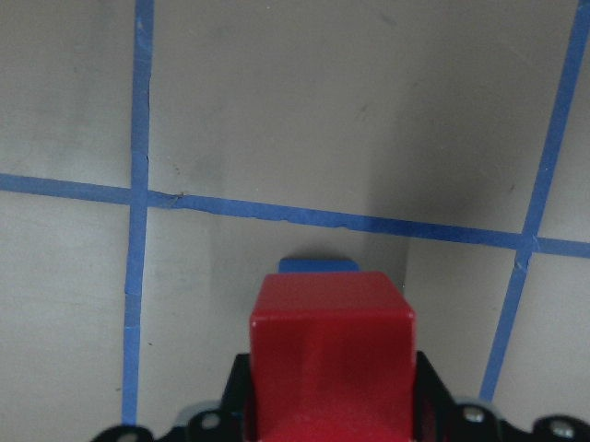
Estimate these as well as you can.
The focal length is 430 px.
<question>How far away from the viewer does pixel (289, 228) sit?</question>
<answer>10.1 inches</answer>
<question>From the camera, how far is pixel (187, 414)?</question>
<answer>4.4 inches</answer>
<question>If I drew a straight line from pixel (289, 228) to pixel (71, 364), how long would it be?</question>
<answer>6.6 inches</answer>
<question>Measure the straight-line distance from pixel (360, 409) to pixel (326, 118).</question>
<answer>6.4 inches</answer>
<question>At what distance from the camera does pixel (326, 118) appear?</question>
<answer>9.6 inches</answer>
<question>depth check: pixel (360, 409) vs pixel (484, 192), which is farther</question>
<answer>pixel (484, 192)</answer>
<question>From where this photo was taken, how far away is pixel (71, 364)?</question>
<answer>10.8 inches</answer>
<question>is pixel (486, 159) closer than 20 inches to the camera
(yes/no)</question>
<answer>yes</answer>
